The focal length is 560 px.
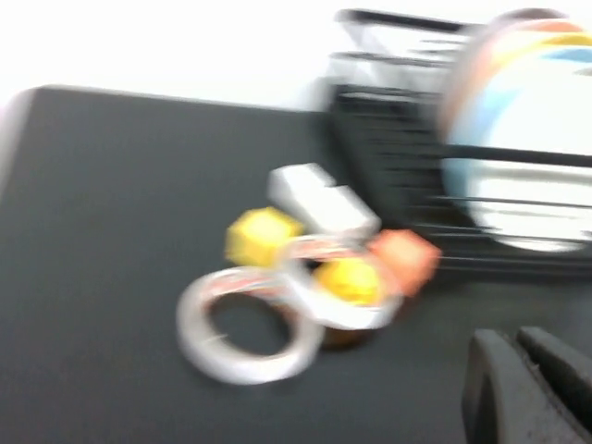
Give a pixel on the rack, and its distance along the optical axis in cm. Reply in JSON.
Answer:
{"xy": [388, 138], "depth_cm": 70.0}

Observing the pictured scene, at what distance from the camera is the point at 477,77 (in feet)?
1.813

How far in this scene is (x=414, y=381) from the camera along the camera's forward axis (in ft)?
1.389

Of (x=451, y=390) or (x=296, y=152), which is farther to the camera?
(x=296, y=152)

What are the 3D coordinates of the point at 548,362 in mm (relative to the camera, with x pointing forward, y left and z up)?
(95, -43, -23)

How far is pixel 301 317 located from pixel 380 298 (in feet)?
0.219

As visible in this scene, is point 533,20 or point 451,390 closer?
point 451,390

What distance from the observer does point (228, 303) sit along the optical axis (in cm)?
45.0

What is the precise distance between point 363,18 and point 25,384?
549mm

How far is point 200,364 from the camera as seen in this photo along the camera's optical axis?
400 millimetres

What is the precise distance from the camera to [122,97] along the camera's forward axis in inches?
26.76

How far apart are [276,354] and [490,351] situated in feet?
1.088

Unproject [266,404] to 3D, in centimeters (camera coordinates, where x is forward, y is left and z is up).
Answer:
(38.5, 1.7, -12.1)

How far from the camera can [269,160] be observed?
2.066 feet

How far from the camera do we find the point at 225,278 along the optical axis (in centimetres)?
45.1

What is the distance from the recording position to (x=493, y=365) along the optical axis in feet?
0.308

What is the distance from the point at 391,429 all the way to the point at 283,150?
361mm

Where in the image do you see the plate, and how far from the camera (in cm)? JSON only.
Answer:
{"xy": [527, 138], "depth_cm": 53.9}

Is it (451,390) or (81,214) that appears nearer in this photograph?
(451,390)
